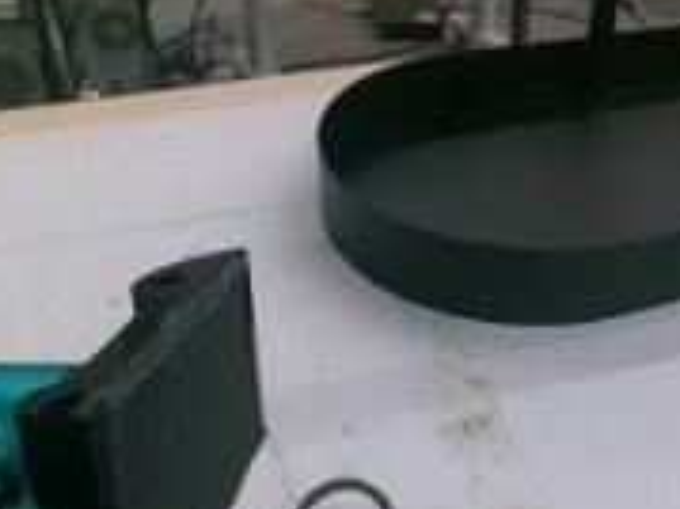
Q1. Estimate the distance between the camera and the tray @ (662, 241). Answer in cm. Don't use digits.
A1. Twenty-five centimetres

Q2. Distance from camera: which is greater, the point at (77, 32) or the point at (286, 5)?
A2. The point at (286, 5)

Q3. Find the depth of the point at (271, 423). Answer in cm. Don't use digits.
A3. Twenty-three centimetres

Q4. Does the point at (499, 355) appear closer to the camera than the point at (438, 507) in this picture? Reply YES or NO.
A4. NO

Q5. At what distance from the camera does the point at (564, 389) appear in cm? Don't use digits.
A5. Twenty-three centimetres

